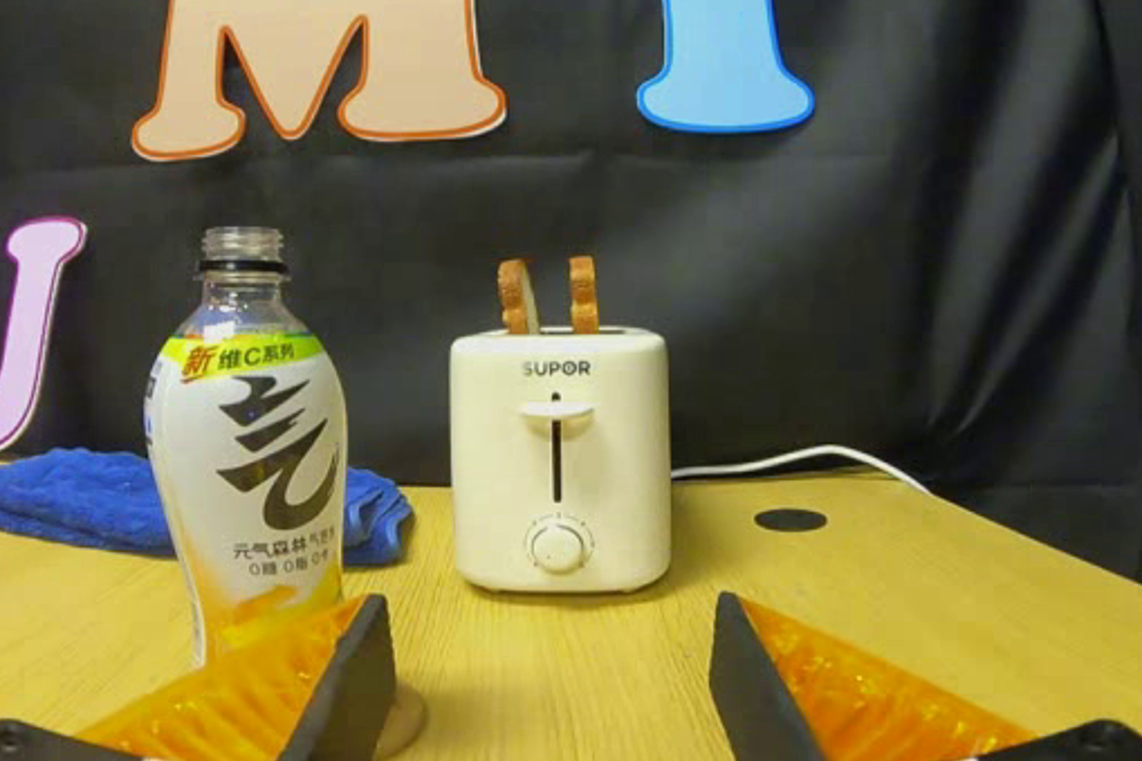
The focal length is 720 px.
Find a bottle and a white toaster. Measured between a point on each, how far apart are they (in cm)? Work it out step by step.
Bottle: at (238, 384), depth ≈ 17.7 cm
White toaster: at (557, 389), depth ≈ 38.7 cm
Difference across the image ≈ 8.8 cm
Depth difference = 38.7 - 17.7 = 21.0 cm
Distance = √(difference across the image² + depth difference²) = √(8.8² + 21.0²) = 22.8 cm
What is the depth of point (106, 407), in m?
0.637
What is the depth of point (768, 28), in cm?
62.3
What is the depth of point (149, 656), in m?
0.277
